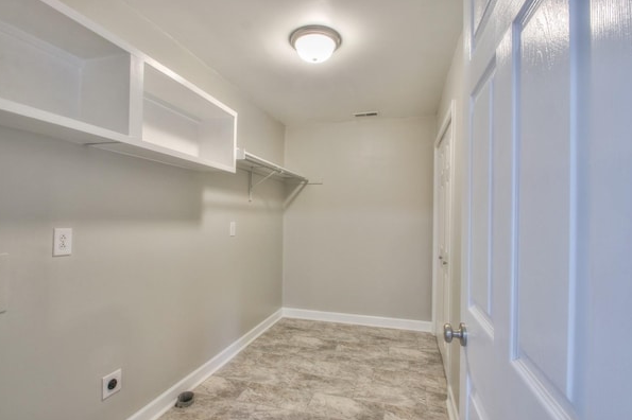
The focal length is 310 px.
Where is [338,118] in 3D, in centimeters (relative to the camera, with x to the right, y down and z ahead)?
(27, -108, 359)

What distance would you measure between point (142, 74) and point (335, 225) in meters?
2.69

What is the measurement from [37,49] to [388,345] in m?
3.27

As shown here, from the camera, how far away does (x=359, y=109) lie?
330cm

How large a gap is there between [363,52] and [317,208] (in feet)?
6.64

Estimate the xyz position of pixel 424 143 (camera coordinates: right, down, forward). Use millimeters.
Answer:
(1234, -755, 3464)

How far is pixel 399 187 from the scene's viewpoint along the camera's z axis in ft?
11.7

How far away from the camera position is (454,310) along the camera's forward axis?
6.76 ft

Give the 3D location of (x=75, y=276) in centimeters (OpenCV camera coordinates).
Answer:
(-113, 31, 149)

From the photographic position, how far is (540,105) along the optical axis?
1.49ft

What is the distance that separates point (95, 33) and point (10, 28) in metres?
0.29

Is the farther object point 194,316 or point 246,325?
point 246,325

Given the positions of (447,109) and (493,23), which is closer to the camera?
(493,23)

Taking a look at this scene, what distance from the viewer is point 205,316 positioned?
2.44 m

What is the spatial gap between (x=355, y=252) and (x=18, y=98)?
10.2 ft

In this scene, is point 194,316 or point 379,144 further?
point 379,144

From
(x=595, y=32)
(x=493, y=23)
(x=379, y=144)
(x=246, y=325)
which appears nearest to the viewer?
(x=595, y=32)

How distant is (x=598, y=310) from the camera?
1.07ft

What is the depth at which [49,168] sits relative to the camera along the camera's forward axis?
53.9 inches

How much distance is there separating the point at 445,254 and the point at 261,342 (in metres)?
1.96

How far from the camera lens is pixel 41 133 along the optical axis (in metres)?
1.30

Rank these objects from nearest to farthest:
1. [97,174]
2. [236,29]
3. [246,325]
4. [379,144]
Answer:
[97,174] < [236,29] < [246,325] < [379,144]

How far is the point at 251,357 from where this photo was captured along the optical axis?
2.78 meters
